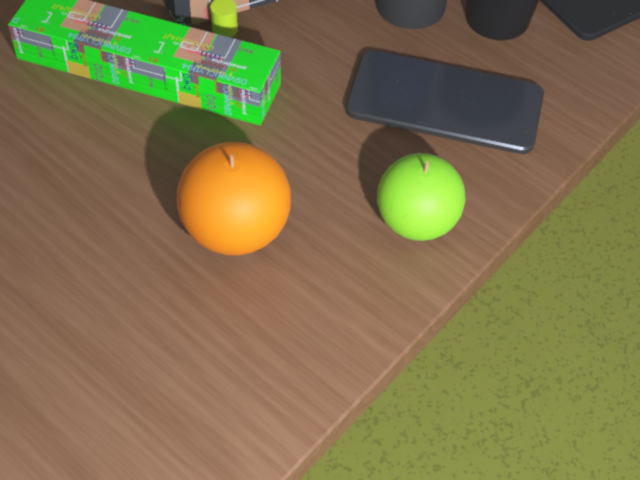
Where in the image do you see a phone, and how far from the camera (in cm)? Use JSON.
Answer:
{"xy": [446, 101], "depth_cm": 84.0}

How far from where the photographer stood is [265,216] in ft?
2.346

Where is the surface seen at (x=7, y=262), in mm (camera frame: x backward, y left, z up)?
(-751, 220, -16)

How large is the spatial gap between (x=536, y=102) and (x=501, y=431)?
672mm

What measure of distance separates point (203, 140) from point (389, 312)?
0.204 meters

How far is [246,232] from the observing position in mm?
714

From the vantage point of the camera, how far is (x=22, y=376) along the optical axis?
701 mm

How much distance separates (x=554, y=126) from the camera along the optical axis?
839 mm

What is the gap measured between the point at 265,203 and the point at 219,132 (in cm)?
13.3

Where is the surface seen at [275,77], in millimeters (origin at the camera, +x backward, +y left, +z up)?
(-832, 35, 126)

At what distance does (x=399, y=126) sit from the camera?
829 mm

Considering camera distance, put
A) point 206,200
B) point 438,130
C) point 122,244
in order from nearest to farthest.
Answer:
1. point 206,200
2. point 122,244
3. point 438,130

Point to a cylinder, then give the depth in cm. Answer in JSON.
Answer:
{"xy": [224, 17], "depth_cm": 86.4}

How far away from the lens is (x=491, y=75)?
0.857 m

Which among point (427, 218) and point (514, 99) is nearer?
point (427, 218)

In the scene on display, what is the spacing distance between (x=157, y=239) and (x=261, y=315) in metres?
0.098

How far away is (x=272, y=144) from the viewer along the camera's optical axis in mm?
820

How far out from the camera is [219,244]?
0.722 meters

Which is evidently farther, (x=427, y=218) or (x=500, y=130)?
(x=500, y=130)
